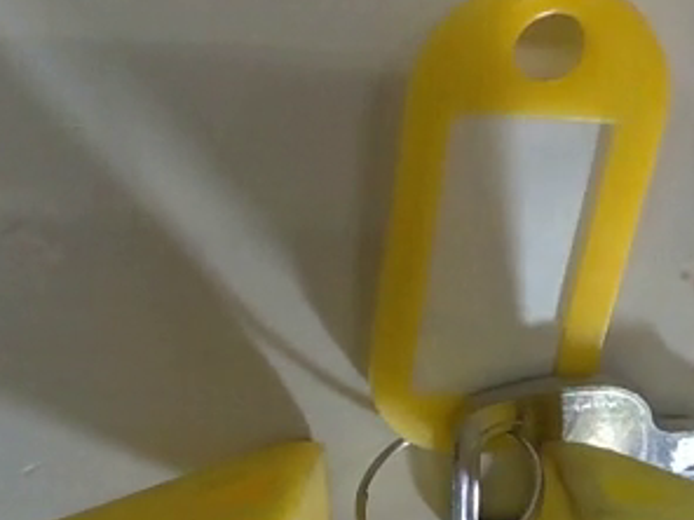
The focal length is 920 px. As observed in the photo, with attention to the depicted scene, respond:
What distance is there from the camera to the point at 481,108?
7.8 cm

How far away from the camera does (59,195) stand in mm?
83

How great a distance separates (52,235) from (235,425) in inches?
1.01

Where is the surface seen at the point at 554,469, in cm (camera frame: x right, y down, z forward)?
(2.0, 2.0, 8.8)

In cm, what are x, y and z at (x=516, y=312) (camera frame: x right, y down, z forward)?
(1.6, 0.5, 8.8)

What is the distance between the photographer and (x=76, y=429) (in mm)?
94

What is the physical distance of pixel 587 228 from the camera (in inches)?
3.31

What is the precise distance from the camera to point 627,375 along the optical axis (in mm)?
92

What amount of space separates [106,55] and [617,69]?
0.04 metres

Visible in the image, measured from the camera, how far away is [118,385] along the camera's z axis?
9.2 cm

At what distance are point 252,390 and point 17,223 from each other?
2.7 centimetres

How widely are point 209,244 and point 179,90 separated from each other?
1.5cm

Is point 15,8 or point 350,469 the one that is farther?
point 350,469

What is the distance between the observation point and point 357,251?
0.09 metres

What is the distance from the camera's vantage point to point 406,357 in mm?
89

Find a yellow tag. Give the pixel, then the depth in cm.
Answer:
(514, 209), 8.3 cm

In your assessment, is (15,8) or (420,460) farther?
(420,460)
